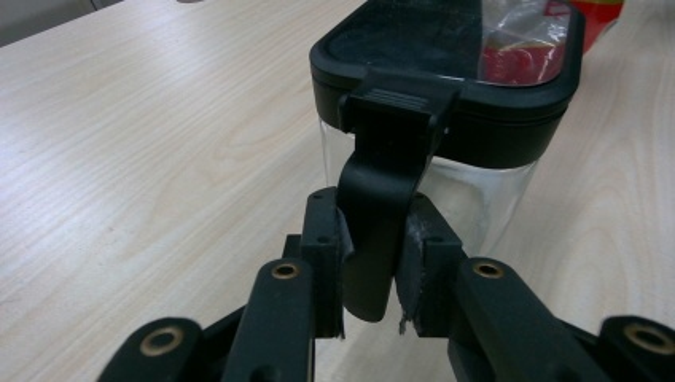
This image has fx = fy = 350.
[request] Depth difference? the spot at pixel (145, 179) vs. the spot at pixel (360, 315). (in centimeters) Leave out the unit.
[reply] 10.4
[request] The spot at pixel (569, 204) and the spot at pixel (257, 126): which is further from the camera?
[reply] spot at pixel (257, 126)
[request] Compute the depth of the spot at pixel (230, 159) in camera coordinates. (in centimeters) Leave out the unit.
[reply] 21.0
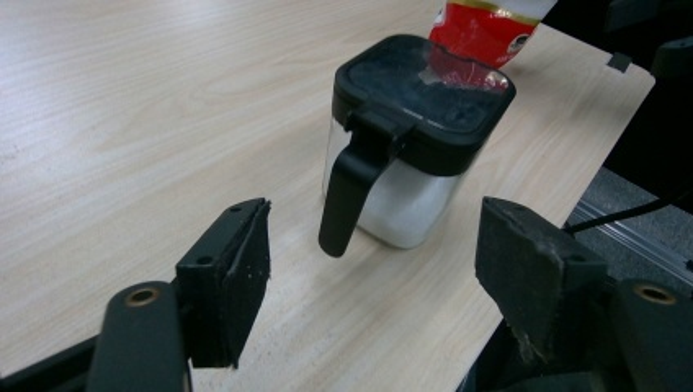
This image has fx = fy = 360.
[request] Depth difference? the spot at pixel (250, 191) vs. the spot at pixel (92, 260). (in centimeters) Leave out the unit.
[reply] 4.4
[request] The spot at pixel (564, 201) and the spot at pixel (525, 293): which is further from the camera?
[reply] spot at pixel (564, 201)
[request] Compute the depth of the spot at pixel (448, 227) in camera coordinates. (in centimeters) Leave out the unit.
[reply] 22.8
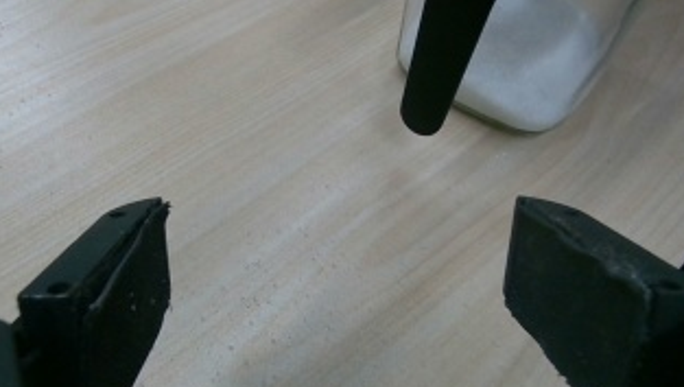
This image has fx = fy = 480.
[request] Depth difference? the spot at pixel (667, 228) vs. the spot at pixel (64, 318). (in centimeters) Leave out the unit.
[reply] 10.9
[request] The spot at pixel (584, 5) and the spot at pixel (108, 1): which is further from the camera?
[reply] spot at pixel (108, 1)
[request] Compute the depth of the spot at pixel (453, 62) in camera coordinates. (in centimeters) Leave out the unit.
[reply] 14.1
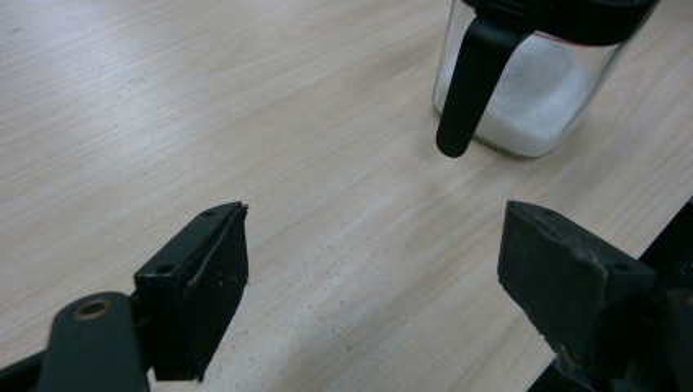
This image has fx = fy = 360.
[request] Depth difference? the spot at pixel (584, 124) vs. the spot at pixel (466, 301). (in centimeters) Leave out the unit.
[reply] 6.1
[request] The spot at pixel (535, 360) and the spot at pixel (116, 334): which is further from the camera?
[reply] spot at pixel (535, 360)
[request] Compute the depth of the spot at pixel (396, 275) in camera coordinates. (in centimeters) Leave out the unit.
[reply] 14.9
